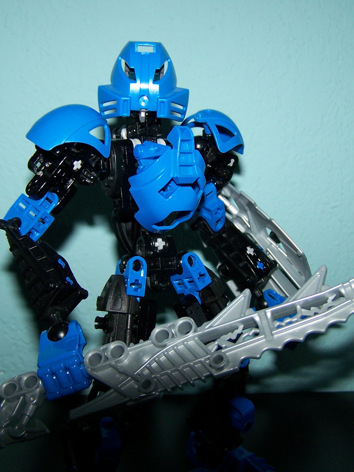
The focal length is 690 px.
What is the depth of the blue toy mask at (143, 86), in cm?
28.5
